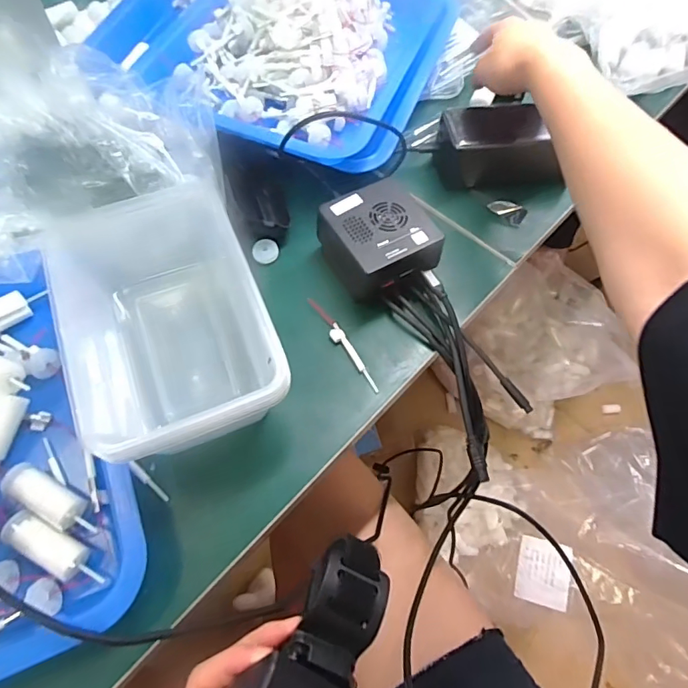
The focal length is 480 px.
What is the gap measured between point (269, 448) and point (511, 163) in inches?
12.96

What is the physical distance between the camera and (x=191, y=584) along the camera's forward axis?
29.4 centimetres

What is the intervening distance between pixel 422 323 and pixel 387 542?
0.244 metres

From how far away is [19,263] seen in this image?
1.114ft

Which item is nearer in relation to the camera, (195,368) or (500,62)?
(195,368)

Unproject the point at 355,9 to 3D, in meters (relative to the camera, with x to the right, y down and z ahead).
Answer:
(0.011, -0.325, 0.463)

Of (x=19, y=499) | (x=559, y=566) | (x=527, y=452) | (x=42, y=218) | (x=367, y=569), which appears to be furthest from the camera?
(x=527, y=452)

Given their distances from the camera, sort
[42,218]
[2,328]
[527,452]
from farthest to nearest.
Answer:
[527,452]
[42,218]
[2,328]

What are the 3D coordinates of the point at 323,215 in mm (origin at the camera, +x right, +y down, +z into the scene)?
(-15, -100, 369)

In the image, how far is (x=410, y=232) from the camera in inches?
14.25

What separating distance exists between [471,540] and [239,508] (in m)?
0.751

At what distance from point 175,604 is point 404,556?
26.7 cm

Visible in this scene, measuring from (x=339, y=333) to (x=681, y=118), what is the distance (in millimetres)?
885

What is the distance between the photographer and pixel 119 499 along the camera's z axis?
28.5 cm

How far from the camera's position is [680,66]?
1.731 ft

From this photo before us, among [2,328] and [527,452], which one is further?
[527,452]

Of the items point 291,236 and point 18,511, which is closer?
point 18,511

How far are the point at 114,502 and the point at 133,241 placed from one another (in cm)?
21.0

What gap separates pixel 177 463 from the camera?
1.070 ft

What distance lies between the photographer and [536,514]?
0.996 metres

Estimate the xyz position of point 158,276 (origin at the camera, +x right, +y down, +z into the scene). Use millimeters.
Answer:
(-146, -53, 375)

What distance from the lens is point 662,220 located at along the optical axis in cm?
22.9

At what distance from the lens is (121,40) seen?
0.482m
